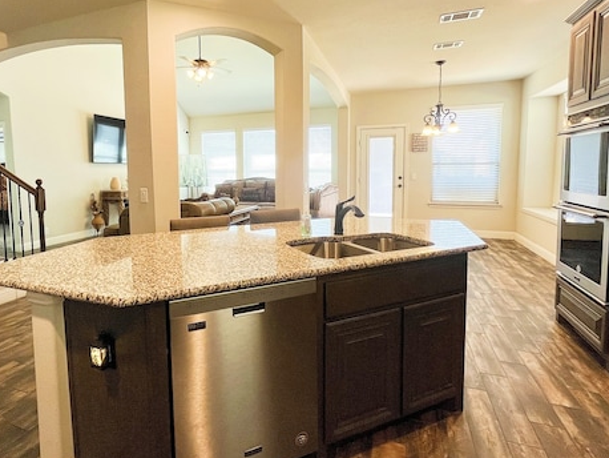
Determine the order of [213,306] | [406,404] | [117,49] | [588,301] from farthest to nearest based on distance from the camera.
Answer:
[117,49]
[588,301]
[406,404]
[213,306]

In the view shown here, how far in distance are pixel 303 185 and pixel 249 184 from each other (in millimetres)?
4419

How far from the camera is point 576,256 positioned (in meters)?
3.01

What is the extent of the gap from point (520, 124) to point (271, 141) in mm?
4927

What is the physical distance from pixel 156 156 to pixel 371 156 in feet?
16.7

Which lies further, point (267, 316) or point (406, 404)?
point (406, 404)

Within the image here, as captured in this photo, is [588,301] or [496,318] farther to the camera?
[496,318]

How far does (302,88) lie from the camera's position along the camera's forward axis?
139 inches

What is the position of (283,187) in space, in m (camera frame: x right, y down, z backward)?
(-0.22, -0.43, -3.65)

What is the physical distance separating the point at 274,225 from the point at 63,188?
513 centimetres

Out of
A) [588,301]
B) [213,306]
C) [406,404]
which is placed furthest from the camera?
[588,301]

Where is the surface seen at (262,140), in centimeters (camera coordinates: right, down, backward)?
(-106, -218, -886)

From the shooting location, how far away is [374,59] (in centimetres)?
479

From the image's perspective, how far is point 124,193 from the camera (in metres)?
6.59

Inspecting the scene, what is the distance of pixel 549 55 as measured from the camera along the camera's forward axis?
4.97 m

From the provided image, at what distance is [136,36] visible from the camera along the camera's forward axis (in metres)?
2.77

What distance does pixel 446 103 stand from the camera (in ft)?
22.3

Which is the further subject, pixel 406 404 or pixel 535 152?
pixel 535 152

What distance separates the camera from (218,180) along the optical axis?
9.30 meters

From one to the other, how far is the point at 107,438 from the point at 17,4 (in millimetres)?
3287

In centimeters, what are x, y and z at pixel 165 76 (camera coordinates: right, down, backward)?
(-115, -126, -285)

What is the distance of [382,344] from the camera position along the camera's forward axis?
71.2 inches

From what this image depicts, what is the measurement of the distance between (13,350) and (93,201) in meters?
4.55
